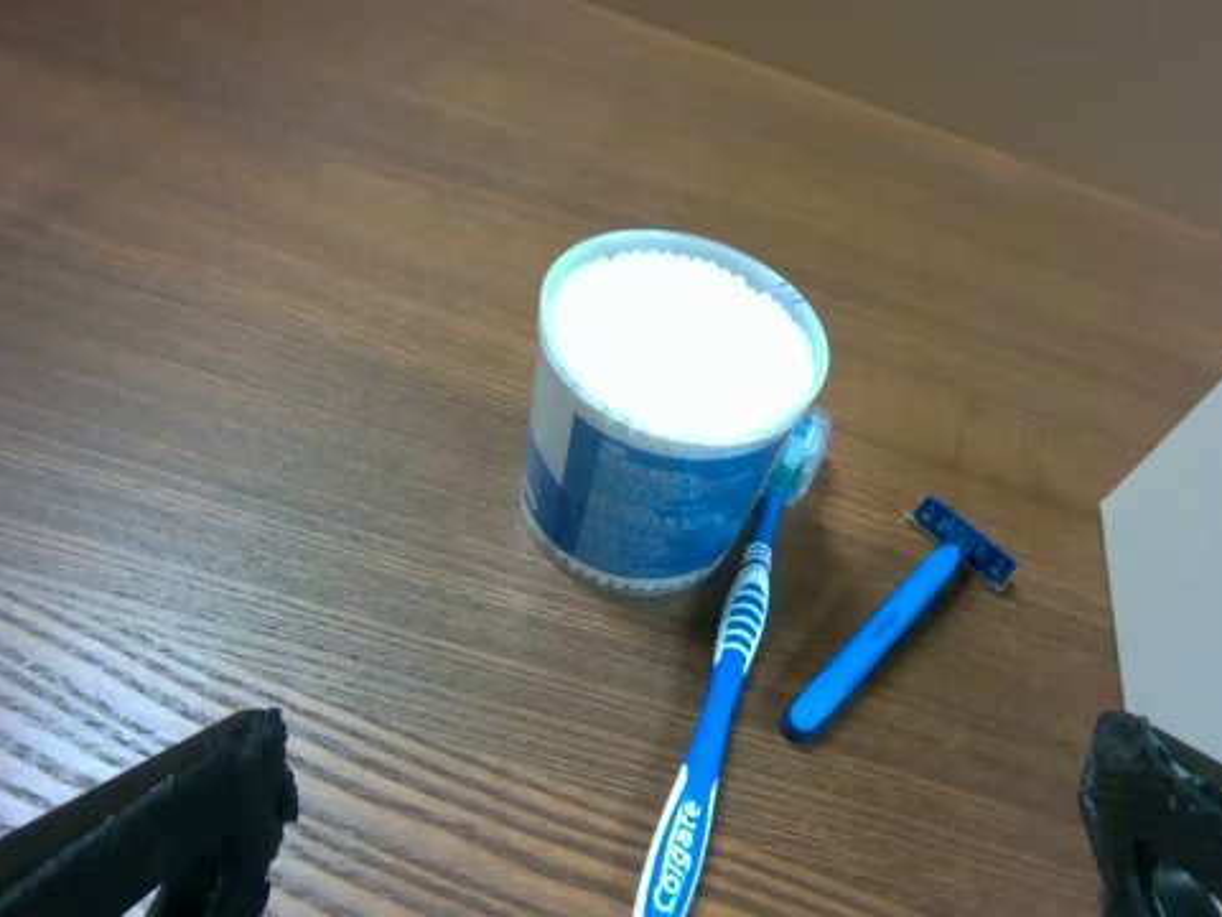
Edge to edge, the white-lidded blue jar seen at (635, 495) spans 6.9 centimeters.
